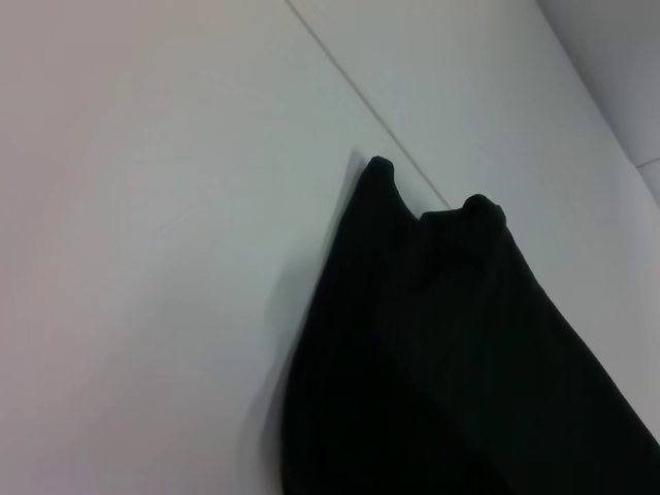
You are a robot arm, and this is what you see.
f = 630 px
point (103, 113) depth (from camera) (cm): 18.6
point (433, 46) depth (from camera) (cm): 43.4
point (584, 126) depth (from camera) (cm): 75.7
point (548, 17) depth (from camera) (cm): 83.0
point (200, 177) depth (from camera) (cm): 20.7
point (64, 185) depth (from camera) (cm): 16.6
